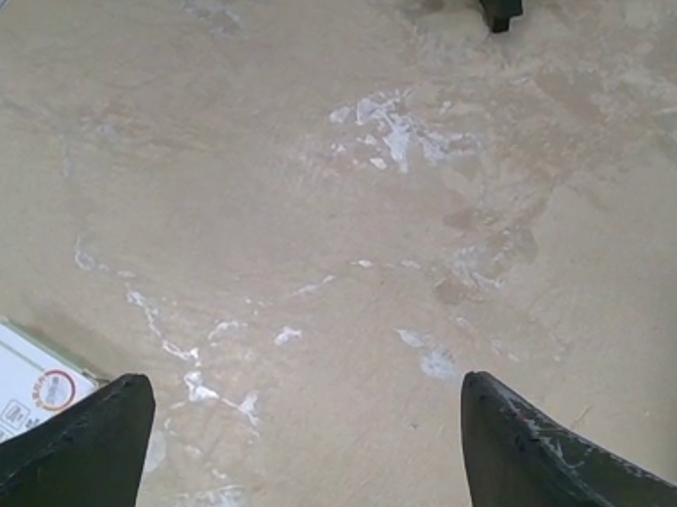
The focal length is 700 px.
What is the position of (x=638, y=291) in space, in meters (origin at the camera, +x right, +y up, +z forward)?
(0.149, -0.019, 0.341)

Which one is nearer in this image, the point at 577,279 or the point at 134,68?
the point at 577,279

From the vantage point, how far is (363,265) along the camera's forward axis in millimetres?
343

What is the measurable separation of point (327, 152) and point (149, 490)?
18.4 centimetres

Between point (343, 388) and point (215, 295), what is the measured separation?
77mm

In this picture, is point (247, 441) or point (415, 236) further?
point (415, 236)

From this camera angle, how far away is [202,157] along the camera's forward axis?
35.5 centimetres

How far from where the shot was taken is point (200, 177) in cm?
35.2

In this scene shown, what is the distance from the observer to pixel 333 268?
1.123ft

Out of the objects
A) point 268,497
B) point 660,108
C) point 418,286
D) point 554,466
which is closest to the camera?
point 554,466

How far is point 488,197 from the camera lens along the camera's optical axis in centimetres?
35.1

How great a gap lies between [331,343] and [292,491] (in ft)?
0.233

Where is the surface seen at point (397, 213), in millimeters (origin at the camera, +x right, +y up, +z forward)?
(29, 20, 349)

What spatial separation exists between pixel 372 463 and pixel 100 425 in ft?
0.743

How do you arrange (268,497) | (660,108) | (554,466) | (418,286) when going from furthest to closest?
(660,108)
(418,286)
(268,497)
(554,466)

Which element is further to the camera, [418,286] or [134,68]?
[134,68]

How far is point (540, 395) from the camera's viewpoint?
0.329 m

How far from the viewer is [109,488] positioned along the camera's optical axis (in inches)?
4.62

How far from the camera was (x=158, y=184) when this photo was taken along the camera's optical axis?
1.152 ft

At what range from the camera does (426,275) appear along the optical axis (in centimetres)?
34.2

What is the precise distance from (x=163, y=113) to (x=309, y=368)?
15.1cm

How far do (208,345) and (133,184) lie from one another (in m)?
0.090

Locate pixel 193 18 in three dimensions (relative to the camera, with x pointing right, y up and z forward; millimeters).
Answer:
(-77, 125, 372)
